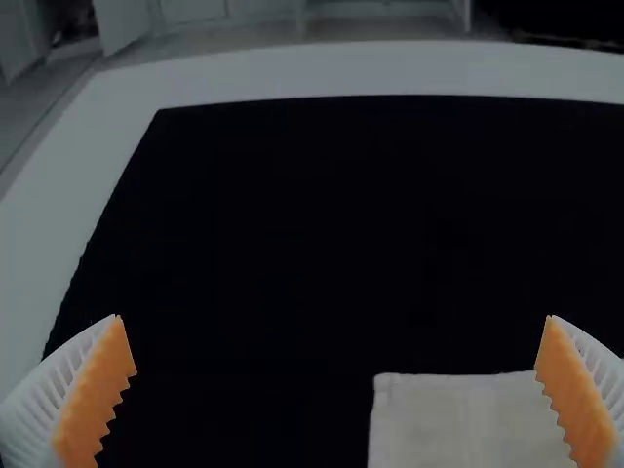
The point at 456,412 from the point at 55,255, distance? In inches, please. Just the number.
17.1
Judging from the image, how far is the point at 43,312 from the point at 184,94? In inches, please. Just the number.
17.8
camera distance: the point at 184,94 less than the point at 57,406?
No
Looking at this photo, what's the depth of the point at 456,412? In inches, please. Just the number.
13.7
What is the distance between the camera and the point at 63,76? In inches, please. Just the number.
121.7
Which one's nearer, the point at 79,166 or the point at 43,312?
point at 43,312
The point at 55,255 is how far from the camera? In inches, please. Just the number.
20.0
